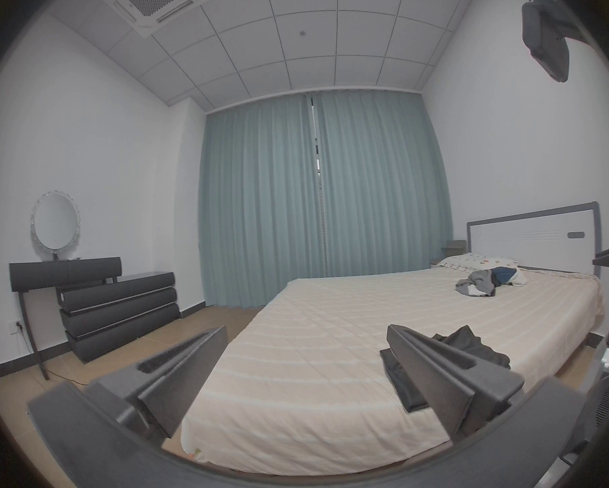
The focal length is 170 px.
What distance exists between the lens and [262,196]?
202.3 centimetres

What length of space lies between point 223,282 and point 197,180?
4.704 feet

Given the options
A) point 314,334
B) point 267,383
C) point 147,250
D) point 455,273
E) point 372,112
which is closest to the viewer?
point 267,383

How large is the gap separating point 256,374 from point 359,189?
6.467 ft

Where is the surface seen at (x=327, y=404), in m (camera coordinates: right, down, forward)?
(0.047, 0.327, 0.273)

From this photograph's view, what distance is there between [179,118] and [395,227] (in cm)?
312.5

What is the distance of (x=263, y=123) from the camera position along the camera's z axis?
6.698 feet

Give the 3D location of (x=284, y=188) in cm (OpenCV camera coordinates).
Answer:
(-23.3, -65.8, 199.5)

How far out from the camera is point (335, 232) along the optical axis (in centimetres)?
194.2

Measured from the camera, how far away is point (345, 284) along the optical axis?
1.351 meters

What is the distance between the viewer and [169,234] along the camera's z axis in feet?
5.514

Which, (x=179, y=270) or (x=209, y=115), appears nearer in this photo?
(x=179, y=270)

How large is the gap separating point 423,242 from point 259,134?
97.97 inches

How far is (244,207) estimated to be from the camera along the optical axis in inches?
80.52

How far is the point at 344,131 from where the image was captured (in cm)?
193.5

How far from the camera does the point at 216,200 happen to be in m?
2.102

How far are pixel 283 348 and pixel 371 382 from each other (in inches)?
11.31

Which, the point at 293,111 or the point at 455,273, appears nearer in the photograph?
the point at 455,273

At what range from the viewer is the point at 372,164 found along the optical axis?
6.236 ft

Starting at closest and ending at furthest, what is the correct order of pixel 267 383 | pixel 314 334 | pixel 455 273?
pixel 267 383
pixel 314 334
pixel 455 273

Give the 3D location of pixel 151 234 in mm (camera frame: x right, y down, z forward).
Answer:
(-1867, -118, 1701)

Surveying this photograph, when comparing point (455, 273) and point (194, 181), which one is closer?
point (455, 273)

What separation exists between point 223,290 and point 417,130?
3348 mm
